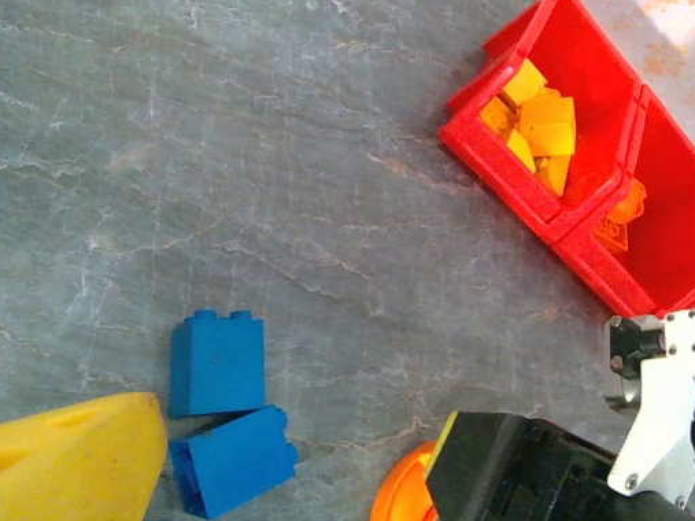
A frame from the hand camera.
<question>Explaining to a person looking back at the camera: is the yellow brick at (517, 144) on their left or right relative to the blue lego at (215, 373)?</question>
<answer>left</answer>
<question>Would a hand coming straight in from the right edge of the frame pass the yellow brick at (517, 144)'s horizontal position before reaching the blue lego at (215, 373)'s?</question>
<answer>yes</answer>
